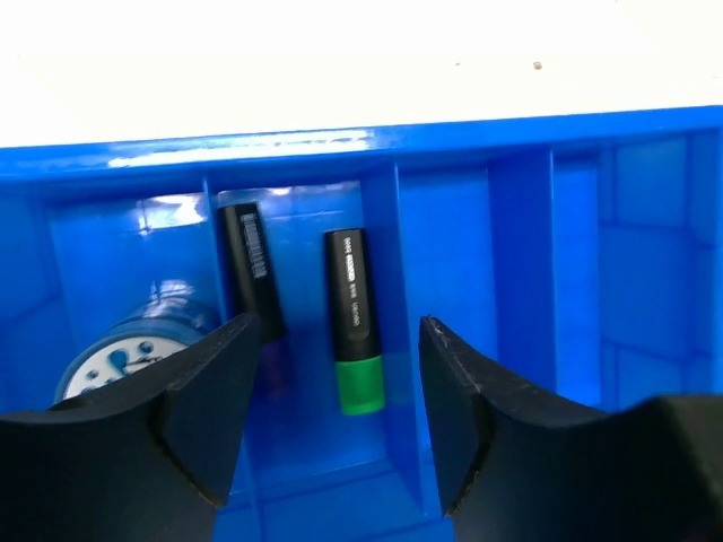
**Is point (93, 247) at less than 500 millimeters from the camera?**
yes

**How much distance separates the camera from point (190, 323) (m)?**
0.193 meters.

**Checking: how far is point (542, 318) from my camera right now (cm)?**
It's about 24.1 centimeters away.

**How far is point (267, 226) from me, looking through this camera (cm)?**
About 24.4 centimeters.

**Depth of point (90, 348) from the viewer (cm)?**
That's 16.6 centimeters.

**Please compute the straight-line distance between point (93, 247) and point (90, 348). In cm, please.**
About 7.9 centimeters, straight-line.

